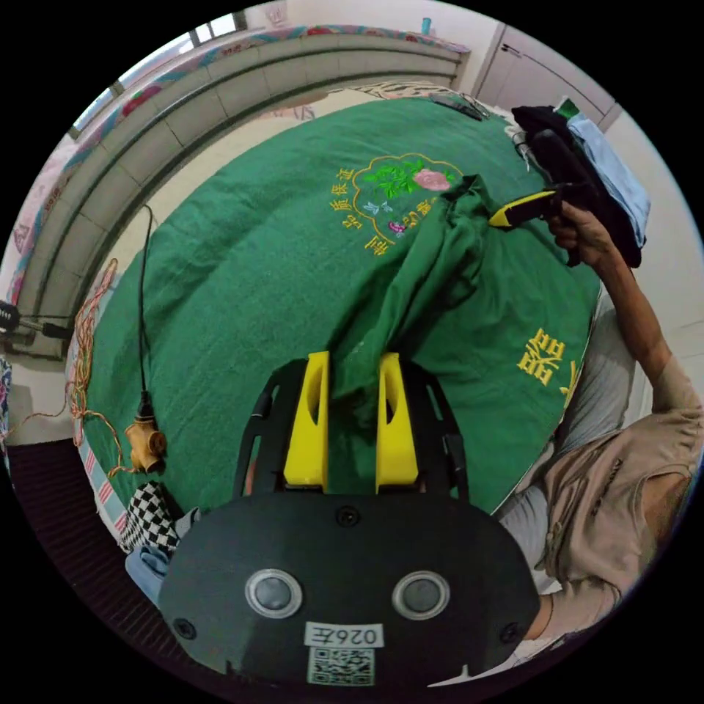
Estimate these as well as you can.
Prompt: Distance of the spot at pixel <262, 234> from the lens (centimetres)? Return JSON.
Response: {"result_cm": 26}

Prompt: So how far away from us is the spot at pixel <266, 289> in this picture (centimetres)? Return JSON.
Response: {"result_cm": 25}

Prompt: Say the depth of the spot at pixel <257, 307>. [centimetres] Return JSON.
Response: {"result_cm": 24}

Prompt: Distance of the spot at pixel <393, 179> from the lens (centimetres)? Return JSON.
Response: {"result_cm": 27}

